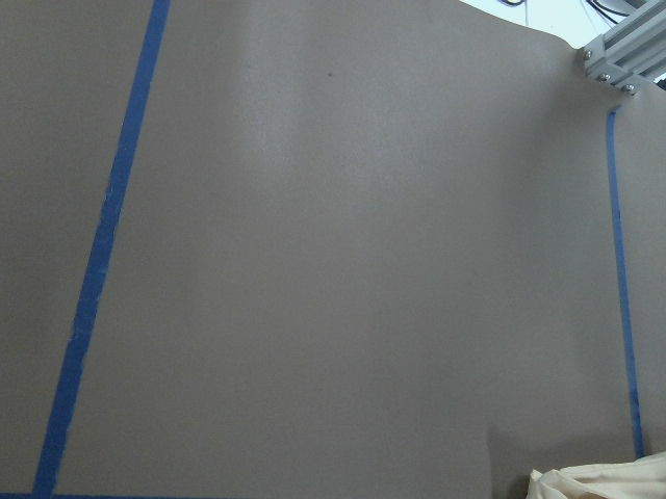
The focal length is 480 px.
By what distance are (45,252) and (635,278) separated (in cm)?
44.1

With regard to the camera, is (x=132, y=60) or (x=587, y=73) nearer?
(x=132, y=60)

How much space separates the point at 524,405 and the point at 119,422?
261 mm

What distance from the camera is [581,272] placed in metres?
0.392

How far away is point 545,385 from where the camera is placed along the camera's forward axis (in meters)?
0.350

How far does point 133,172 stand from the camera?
0.919 feet

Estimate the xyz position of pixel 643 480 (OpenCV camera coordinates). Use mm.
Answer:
(209, 154, 324)

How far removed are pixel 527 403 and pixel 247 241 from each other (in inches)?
8.84

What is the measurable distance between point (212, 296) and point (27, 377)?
98 mm

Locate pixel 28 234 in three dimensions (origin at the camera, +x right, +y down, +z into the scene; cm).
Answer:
(-15.9, -0.9, 25.2)

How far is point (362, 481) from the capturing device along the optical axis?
0.931 ft

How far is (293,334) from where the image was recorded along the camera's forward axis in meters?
0.291

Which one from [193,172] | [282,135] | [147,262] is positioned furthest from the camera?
[282,135]

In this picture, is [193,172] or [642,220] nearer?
[193,172]

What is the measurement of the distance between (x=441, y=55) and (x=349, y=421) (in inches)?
11.53

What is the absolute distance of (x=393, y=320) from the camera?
0.318 meters

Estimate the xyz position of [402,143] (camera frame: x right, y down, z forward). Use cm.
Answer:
(5.1, -8.0, 35.7)

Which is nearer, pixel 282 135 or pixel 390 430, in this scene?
pixel 390 430

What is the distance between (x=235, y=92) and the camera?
0.317 meters

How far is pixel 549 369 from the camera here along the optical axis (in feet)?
1.165

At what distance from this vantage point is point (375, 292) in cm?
31.8

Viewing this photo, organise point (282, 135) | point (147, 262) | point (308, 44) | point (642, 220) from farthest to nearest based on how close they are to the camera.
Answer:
point (642, 220) > point (308, 44) > point (282, 135) > point (147, 262)

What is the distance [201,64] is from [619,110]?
1.281ft
